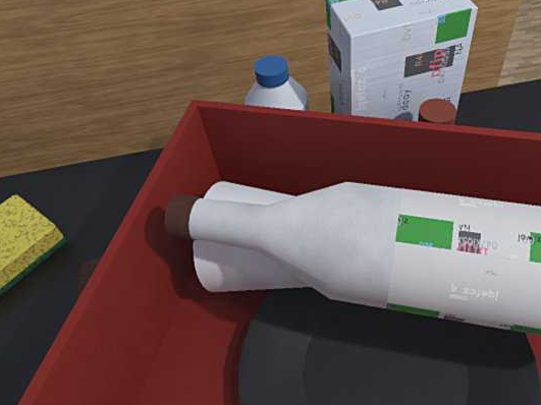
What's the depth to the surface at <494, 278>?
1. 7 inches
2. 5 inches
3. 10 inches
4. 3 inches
3
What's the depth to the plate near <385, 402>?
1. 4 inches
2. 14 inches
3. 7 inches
2
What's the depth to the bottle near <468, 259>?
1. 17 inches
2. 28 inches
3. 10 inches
3
